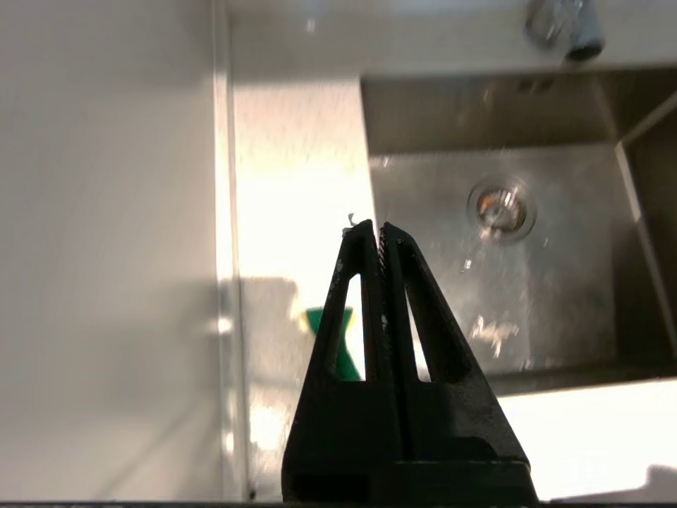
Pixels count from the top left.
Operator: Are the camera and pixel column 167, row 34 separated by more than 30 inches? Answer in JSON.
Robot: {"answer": false}
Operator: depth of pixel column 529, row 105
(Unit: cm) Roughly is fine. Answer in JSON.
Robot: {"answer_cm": 69}
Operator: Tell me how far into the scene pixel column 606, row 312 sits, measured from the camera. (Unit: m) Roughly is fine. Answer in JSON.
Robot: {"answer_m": 0.74}
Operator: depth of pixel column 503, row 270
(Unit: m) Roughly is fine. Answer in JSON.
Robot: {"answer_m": 0.75}
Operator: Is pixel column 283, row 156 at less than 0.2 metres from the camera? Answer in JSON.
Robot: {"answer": false}
